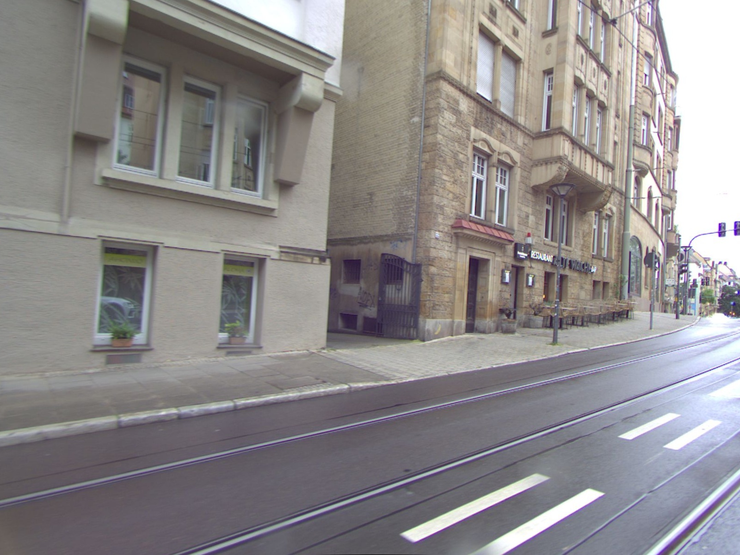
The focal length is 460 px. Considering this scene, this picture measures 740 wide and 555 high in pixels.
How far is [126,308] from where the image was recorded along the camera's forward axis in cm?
828

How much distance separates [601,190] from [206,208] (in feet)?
54.2

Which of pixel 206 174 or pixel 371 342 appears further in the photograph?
pixel 371 342

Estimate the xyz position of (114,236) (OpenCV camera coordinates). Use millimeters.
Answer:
(-4204, -654, 7566)

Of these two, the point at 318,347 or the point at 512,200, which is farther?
the point at 512,200

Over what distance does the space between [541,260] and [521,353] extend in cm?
779

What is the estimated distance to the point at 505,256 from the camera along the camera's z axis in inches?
598

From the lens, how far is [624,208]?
2313 cm

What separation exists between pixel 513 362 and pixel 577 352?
97.1 inches

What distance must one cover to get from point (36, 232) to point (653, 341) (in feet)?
49.0

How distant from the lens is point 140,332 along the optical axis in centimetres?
812

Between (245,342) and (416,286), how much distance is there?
5.17 m

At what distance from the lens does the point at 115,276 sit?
8.15 m

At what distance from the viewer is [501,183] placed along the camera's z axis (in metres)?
15.5

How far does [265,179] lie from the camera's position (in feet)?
30.6

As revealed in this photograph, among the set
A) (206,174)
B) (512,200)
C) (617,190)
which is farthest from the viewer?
(617,190)

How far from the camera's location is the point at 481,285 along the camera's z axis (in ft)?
47.4

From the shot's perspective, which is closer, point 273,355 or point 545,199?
point 273,355

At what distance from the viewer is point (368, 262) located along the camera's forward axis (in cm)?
1397

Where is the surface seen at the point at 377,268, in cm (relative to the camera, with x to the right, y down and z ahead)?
(22, -24, 1364)

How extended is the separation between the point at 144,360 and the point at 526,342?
28.9 feet

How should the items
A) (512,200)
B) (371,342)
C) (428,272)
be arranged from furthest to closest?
(512,200)
(428,272)
(371,342)

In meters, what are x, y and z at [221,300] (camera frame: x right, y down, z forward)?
(-3.04, 0.45, 9.35)
